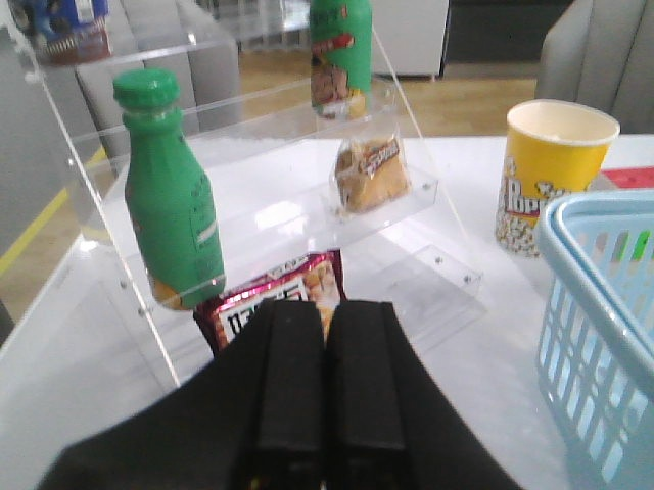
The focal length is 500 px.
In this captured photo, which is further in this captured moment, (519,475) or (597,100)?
(597,100)

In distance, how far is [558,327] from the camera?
0.426 metres

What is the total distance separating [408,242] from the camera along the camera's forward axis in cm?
68.6

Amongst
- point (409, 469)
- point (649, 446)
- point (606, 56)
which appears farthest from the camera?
point (606, 56)

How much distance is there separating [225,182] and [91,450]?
785 mm

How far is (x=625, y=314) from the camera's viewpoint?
31.3 cm

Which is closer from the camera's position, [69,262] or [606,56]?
[69,262]

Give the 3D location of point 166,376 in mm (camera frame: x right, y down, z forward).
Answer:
(-163, 155, 507)

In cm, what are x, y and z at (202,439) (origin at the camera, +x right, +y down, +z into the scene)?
(-1.7, 2.9, 6.7)

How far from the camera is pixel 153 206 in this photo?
0.373 meters

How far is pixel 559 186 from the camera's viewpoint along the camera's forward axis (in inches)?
22.47

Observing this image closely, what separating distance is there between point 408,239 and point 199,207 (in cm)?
37.2

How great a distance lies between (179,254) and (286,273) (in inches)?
3.72

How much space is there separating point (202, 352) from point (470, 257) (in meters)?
0.354

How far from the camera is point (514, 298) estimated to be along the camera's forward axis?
0.591 meters

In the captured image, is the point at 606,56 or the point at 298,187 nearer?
the point at 298,187

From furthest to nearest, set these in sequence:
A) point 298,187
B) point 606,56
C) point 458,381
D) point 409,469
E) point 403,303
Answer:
point 606,56
point 298,187
point 403,303
point 458,381
point 409,469

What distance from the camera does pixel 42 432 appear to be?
45.6cm

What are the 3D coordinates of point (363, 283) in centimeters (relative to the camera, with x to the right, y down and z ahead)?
(4.4, 7.5, 61.8)

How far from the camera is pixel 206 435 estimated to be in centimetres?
6.8

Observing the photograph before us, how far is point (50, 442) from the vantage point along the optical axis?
1.473ft

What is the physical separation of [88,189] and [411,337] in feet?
1.147

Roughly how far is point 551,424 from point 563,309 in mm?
119
